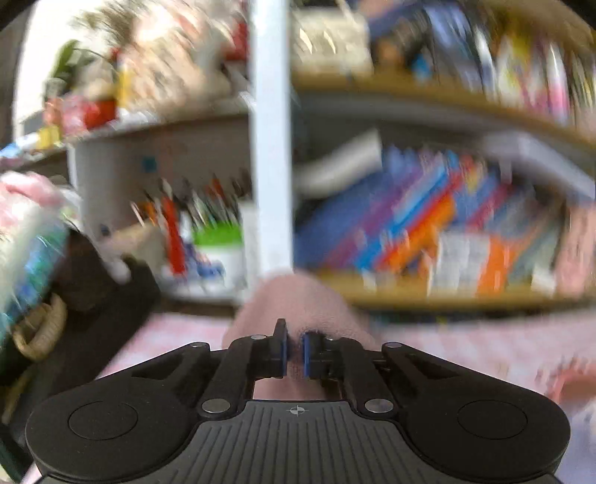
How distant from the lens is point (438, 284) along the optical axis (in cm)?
38.0

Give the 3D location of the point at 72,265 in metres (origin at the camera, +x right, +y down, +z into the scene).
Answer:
(-0.292, 0.010, 0.272)

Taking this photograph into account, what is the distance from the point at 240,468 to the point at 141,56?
45.2 cm

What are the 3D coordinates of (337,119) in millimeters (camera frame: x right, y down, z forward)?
(74, -264, 486)

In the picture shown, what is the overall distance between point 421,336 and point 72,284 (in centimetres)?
47.7

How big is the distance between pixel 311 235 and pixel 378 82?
0.821 ft

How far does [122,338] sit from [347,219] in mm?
376

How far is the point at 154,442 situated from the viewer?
0.140 ft

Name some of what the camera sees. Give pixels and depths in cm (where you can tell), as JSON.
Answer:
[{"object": "woven handle", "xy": [41, 328]}, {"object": "pink patterned table", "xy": [466, 346], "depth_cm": 31.5}]

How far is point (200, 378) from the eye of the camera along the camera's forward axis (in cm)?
7.4

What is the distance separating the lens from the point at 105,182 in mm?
498

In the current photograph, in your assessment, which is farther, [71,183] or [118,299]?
[71,183]

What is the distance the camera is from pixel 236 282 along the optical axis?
452 mm

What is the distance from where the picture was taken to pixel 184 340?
13.47 inches

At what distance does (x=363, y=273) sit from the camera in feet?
1.398

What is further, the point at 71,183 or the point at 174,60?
the point at 71,183

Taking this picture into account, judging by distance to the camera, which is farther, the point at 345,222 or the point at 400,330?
the point at 345,222

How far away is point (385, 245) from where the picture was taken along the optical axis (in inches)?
16.71
